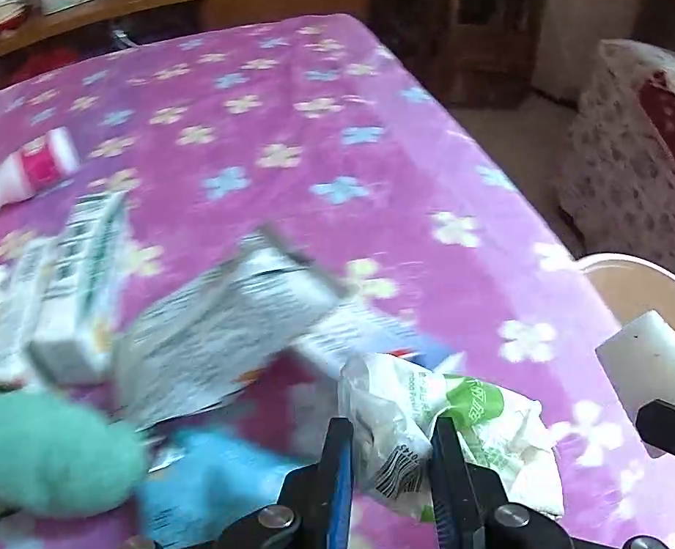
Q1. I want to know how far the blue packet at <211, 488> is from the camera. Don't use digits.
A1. Eighteen centimetres

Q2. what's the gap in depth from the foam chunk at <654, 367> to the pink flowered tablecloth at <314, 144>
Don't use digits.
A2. Twenty-six centimetres

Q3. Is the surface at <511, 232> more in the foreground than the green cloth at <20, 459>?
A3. No

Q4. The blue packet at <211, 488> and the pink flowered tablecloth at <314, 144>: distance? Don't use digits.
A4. Thirty-one centimetres

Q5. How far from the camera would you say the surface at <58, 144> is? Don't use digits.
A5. Thirty-four centimetres

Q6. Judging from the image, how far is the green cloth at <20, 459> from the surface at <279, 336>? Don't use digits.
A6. Fourteen centimetres

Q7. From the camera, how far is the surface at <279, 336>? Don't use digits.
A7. Twenty-one centimetres

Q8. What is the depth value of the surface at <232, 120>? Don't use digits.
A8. Forty-three centimetres

